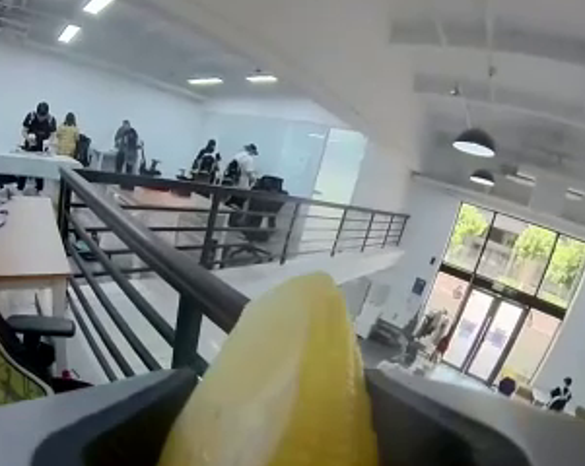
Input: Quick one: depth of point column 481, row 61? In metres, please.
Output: 3.30 m
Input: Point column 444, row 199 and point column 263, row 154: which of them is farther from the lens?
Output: point column 444, row 199
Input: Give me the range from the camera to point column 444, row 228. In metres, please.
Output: 6.52 m
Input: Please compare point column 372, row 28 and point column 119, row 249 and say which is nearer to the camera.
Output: point column 119, row 249
